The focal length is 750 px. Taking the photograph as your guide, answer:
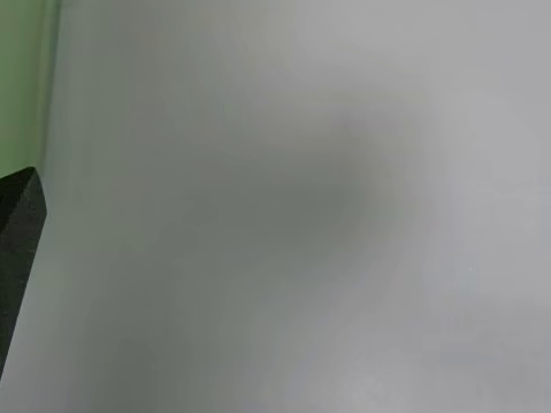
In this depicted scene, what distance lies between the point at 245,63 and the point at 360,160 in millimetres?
53

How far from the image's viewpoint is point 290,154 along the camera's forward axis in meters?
0.261

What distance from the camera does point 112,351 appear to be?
0.845 feet

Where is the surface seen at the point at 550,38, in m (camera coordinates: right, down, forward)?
(0.095, -0.058, 0.261)

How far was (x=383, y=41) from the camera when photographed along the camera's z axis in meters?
0.263

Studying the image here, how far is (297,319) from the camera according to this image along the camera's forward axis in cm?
25.6

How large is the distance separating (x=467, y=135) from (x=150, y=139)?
110 mm

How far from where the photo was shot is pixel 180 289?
258 mm

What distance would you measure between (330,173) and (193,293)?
0.208 feet

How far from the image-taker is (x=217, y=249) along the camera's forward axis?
259 millimetres

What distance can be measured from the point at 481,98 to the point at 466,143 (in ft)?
0.054

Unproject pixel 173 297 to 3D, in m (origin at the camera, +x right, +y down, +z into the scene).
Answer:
(-0.036, 0.032, 0.258)

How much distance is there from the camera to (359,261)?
25.7cm

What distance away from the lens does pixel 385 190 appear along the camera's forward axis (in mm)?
259

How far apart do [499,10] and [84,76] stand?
0.148 metres

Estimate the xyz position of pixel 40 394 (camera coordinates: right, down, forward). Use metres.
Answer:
(-0.082, 0.066, 0.257)

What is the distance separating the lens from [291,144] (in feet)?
0.858

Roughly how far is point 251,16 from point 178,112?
0.139ft
